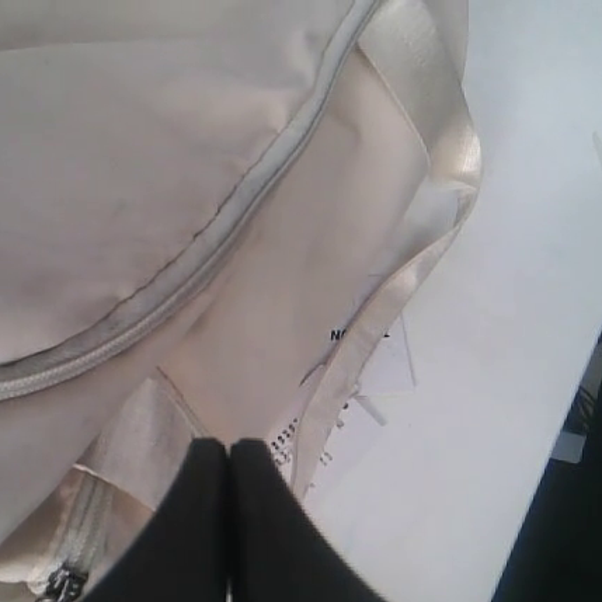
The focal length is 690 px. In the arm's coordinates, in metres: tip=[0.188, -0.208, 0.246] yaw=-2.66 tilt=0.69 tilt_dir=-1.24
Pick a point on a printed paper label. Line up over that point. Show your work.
Printed paper label: pixel (395, 368)
Going straight down, the gripper lands at: (162, 520)
Error right in the picture: about 0.122 m
Error up in the picture: about 0.080 m
Picture right, in the arm's axes = (cos(yaw), sin(yaw)) = (cos(-2.66), sin(-2.66)) = (-0.886, -0.463)
Picture up, in the arm's axes = (-sin(yaw), cos(yaw)) = (0.463, -0.886)
Move = error right * picture right + error up * picture up = 0.122 * (-0.886, -0.463) + 0.080 * (0.463, -0.886) = (-0.071, -0.127) m
Target = tip + move = (0.188, -0.208) + (-0.071, -0.127) = (0.117, -0.335) m
Length of the move = sqrt((-0.071)^2 + (-0.127)^2) = 0.145 m
Lined up before the move (within 0.02 m)? 0.145 >= 0.02, so no
